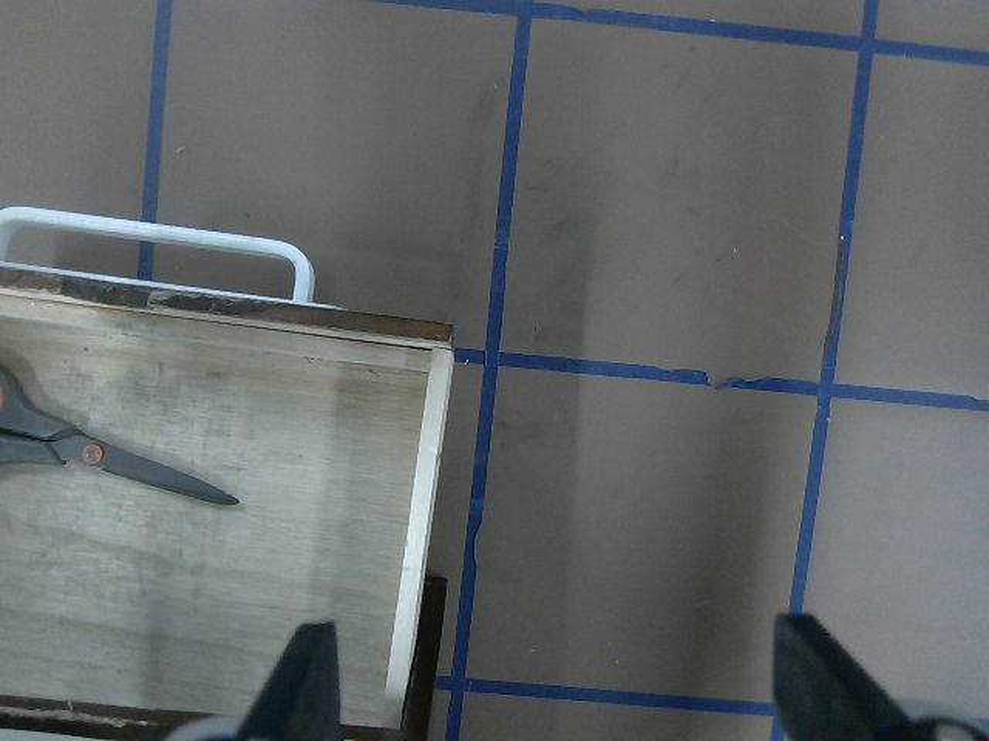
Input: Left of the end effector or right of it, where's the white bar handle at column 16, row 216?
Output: left
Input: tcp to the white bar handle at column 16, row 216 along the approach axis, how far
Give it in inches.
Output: 8.0 in
